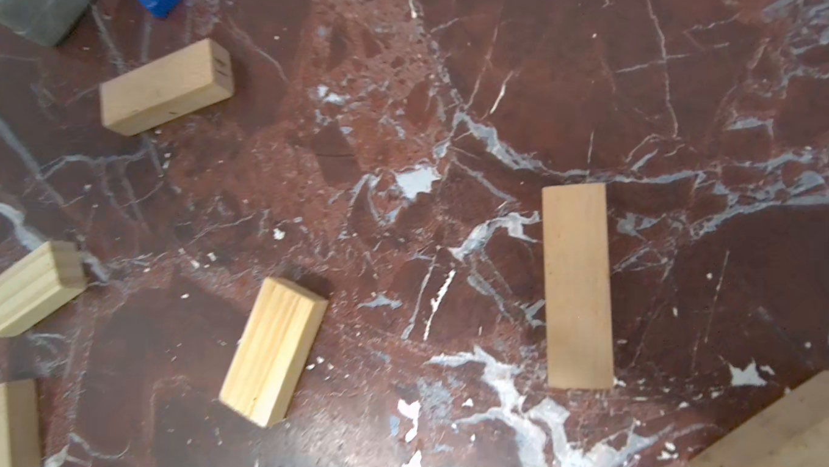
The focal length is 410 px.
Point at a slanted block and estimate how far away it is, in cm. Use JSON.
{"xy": [44, 279], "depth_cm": 23.3}
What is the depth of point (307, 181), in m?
0.214
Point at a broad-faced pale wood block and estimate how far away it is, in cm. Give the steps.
Pixel: (577, 269)
Endpoints: (545, 288), (609, 286)
Size in pixels = sqrt((609 - 545)^2 + (288 - 286)^2) = 64 px
Actual size: about 2.5 cm
Distance from the camera = focal length * actual size / size in pixels = 410 * 2.5 / 64 = 16.0 cm
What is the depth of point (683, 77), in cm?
17.4
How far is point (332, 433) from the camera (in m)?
0.199
